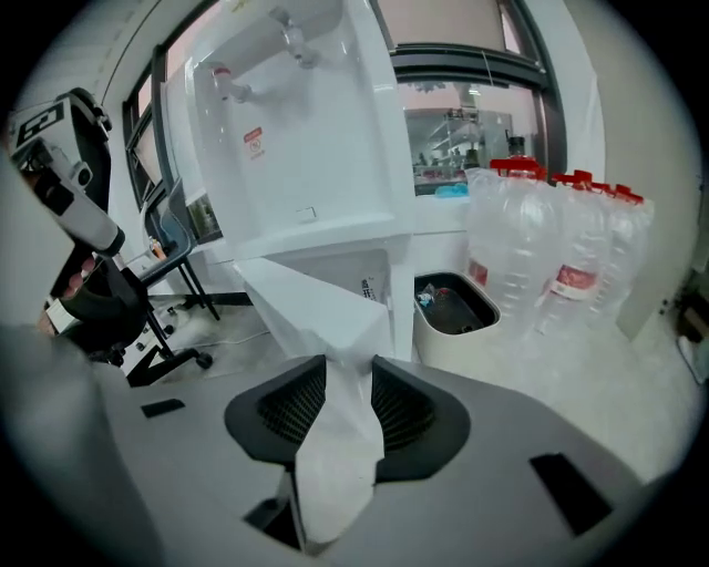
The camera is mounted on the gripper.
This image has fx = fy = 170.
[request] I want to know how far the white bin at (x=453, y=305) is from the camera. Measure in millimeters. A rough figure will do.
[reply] 430 mm.
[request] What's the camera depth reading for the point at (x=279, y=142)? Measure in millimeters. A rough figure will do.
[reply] 179 mm.
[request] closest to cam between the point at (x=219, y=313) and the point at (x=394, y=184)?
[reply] The point at (x=394, y=184).
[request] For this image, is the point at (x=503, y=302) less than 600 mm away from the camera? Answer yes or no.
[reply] Yes.
